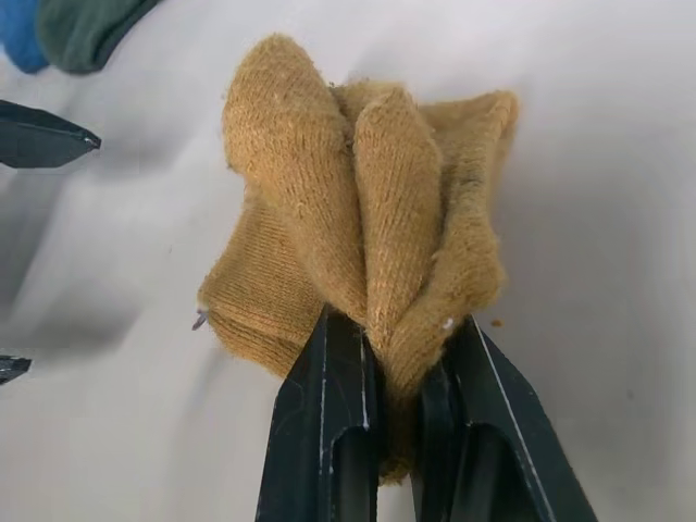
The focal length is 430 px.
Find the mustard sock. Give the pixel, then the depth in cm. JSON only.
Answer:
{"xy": [364, 250], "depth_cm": 7.4}

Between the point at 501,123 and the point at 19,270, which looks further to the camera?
the point at 19,270

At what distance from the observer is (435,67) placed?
0.472 ft

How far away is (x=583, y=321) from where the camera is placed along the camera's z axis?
9.6 cm

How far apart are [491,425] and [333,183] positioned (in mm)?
46

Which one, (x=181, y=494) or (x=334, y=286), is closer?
(x=334, y=286)

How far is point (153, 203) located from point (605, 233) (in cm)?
16.4

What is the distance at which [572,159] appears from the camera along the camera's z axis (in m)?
0.112

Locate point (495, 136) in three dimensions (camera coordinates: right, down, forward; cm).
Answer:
(3.4, -2.7, 9.3)

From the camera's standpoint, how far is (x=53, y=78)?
0.879ft

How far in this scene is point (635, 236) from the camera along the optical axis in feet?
0.326

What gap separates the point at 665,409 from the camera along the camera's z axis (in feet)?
0.279

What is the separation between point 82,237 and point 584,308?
0.652ft

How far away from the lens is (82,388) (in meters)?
0.155

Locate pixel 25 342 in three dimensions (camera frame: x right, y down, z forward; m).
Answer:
(-0.134, 0.034, 0.179)

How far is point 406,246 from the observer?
2.68 inches

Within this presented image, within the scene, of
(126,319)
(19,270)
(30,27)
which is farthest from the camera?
(30,27)
